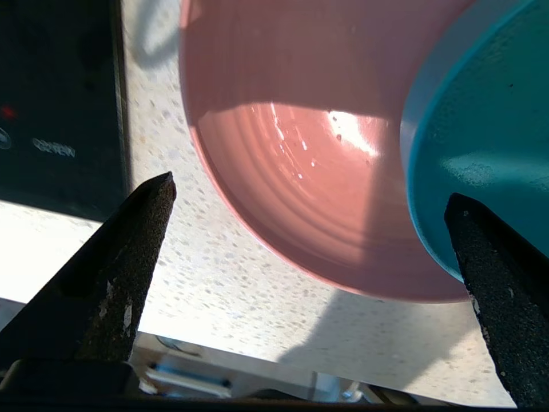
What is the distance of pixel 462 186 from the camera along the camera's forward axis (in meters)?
0.164

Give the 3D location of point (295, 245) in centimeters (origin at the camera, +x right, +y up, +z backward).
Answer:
(1.0, -1.9, -17.8)

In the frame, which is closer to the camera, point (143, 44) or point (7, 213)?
point (143, 44)

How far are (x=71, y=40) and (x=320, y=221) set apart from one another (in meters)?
0.136

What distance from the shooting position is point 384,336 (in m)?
0.231

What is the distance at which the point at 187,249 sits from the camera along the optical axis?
219 mm

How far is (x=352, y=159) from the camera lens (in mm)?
167

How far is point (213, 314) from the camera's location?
0.802 ft

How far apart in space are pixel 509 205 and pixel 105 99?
190mm

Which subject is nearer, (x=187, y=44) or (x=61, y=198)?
(x=187, y=44)

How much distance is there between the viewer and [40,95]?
0.572 ft

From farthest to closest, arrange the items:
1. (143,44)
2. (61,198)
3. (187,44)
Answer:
(61,198), (143,44), (187,44)

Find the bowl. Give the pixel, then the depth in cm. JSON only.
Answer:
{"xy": [525, 114], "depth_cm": 14.7}

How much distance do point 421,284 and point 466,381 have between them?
4.55 inches

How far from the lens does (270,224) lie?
0.172 metres

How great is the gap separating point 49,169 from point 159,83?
0.083 metres

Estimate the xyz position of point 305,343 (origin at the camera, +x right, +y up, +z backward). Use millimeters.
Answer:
(20, -92, -246)

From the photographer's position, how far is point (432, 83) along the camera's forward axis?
0.346 feet
